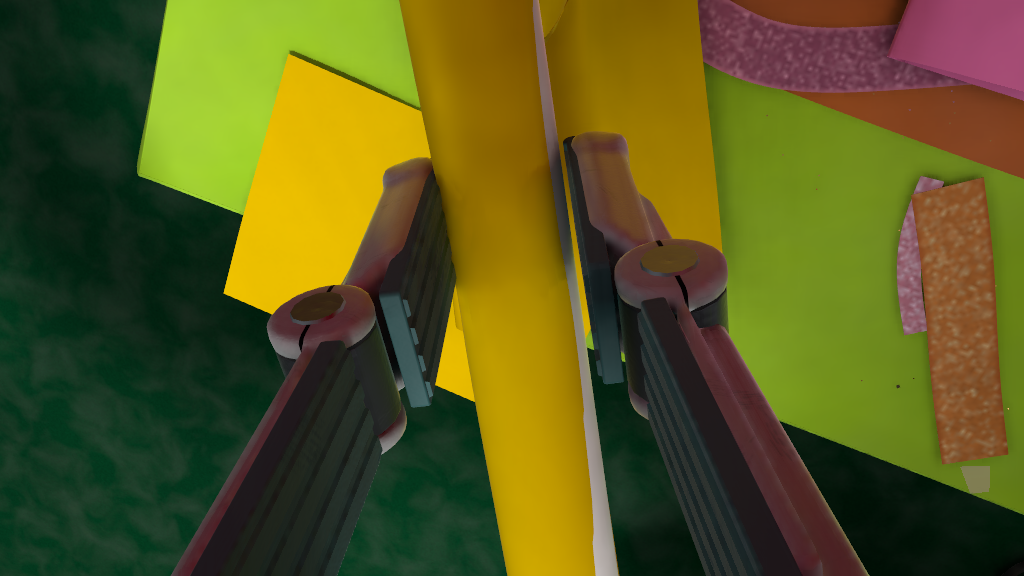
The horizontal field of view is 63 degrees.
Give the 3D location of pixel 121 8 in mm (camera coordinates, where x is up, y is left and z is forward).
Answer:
(256, 358, 762)

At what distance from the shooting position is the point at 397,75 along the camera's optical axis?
1.000 feet

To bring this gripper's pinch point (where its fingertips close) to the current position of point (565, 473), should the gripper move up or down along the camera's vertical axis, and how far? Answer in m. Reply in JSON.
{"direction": "down", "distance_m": 0.054}

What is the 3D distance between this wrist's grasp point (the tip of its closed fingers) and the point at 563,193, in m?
0.015

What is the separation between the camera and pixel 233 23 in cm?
30.8

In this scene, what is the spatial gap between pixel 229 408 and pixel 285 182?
0.636 metres

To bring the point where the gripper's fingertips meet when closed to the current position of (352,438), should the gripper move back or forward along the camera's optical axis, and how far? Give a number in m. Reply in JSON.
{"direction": "back", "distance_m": 0.048}

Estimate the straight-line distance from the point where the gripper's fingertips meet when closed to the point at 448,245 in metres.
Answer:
0.014

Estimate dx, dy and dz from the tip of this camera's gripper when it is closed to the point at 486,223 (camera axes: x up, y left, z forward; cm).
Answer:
(0.2, 0.5, -0.3)

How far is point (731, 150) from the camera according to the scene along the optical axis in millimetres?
296

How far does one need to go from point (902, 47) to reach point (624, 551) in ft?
2.339

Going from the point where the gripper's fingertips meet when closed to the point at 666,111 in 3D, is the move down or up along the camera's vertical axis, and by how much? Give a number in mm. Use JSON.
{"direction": "up", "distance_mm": 48}

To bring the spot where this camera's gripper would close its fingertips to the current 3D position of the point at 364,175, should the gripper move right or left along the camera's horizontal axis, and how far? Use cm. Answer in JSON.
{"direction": "left", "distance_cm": 5.6}

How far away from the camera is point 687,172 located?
0.943ft

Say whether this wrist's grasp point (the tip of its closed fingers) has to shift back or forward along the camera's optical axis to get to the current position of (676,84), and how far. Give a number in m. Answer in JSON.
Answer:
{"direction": "forward", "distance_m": 0.104}

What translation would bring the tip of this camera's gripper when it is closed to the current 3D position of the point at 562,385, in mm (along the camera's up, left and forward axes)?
(-33, -11, 10)

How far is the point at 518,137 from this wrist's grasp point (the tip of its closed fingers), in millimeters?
20

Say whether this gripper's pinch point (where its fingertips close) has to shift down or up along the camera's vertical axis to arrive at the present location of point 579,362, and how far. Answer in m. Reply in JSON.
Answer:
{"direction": "down", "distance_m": 0.028}

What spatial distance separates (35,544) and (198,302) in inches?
16.57

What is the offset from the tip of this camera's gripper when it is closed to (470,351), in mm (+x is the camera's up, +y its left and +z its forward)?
(-26, 9, 13)
